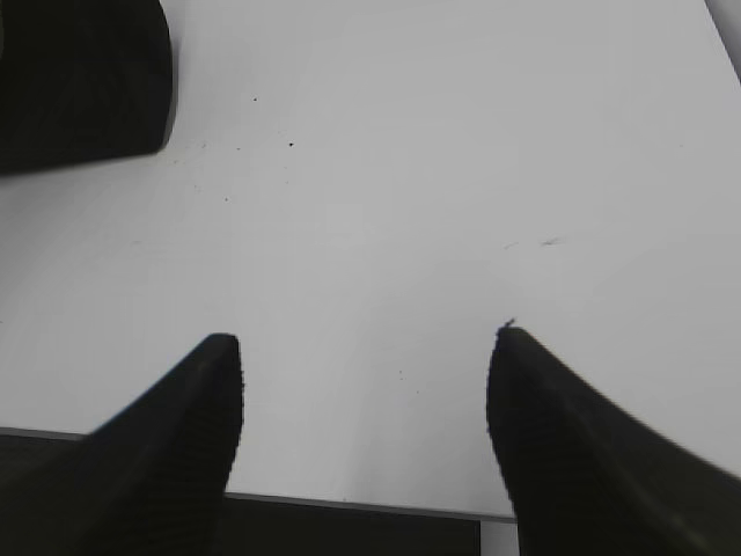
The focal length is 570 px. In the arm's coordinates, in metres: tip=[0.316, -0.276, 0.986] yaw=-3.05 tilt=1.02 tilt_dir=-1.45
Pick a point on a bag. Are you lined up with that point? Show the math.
Bag: pixel (82, 75)
Going straight down, the gripper lands at: (380, 535)
Offset right in the image ≈ -0.200 m
Offset up in the image ≈ 0.284 m
Image right, in the arm's axes = (cos(yaw), sin(yaw)) = (cos(-3.05), sin(-3.05)) = (-0.996, -0.091)
Image up, in the arm's axes = (-sin(yaw), cos(yaw)) = (0.091, -0.996)
Move = offset right · image right + offset up · image up = -0.200 · (-0.996, -0.091) + 0.284 · (0.091, -0.996) = (0.225, -0.265) m
Target = tip + move = (0.316, -0.276) + (0.225, -0.265) = (0.541, -0.541) m
Length of the move = √(0.225² + (-0.265)²) = 0.348 m
Lined up (within 0.02 m)? 0.348 ≥ 0.02, so no
